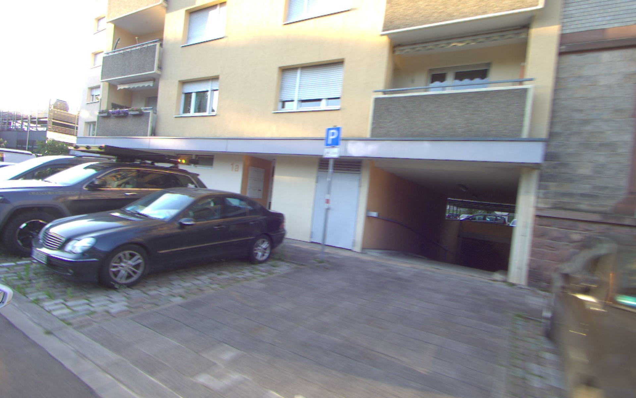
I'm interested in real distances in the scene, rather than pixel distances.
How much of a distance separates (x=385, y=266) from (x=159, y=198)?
194 inches

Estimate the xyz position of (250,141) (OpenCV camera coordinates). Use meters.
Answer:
(-2.14, -1.99, 10.20)

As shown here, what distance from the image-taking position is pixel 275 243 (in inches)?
289

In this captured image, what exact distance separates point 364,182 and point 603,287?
6749 mm

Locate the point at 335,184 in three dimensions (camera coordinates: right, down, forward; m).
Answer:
(0.46, -0.66, 9.47)

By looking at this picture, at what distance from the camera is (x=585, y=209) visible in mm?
6565

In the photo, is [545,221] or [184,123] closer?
[545,221]

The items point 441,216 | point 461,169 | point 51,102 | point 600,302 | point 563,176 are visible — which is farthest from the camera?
point 51,102

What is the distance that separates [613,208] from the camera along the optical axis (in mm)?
6348

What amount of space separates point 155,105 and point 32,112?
42.7 metres

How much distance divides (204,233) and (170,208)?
2.25 ft

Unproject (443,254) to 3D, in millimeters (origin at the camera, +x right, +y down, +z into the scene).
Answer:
(7511, 2728, 19780)

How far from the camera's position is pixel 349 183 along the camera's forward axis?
9.26 metres

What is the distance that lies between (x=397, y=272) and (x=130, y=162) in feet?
20.9

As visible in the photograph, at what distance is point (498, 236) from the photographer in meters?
23.2

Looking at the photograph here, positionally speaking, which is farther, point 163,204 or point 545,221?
point 545,221

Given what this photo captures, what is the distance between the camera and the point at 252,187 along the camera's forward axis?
11888mm

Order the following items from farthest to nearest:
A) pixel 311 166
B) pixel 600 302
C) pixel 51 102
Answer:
pixel 51 102
pixel 311 166
pixel 600 302

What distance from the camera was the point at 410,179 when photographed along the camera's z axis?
11640 millimetres

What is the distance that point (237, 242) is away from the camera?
6212 mm

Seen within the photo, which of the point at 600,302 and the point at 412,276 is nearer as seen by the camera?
the point at 600,302

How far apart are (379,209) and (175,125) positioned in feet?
29.6

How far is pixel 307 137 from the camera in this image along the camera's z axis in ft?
32.5
